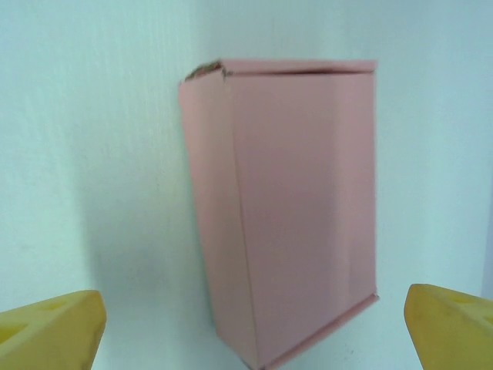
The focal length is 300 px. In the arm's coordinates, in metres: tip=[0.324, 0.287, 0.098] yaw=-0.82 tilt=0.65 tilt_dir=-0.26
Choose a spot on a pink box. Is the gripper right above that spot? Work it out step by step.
Pink box: at (280, 134)
Going straight down, the gripper lands at: (170, 236)
Error right in the image: about 0.031 m
Error up in the image: about 0.052 m
Image right, in the arm's axes = (cos(yaw), sin(yaw)) = (cos(-0.82), sin(-0.82)) = (0.682, -0.731)
Image up, in the arm's axes = (-sin(yaw), cos(yaw)) = (0.731, 0.682)
Move = error right * image right + error up * image up = 0.031 * (0.682, -0.731) + 0.052 * (0.731, 0.682) = (0.059, 0.013) m
New position = tip + move = (0.324, 0.287) + (0.059, 0.013) = (0.383, 0.300) m
Length of the move = sqrt(0.059^2 + 0.013^2) = 0.060 m
Lined up (within 0.02 m)? 0.060 >= 0.02, so no
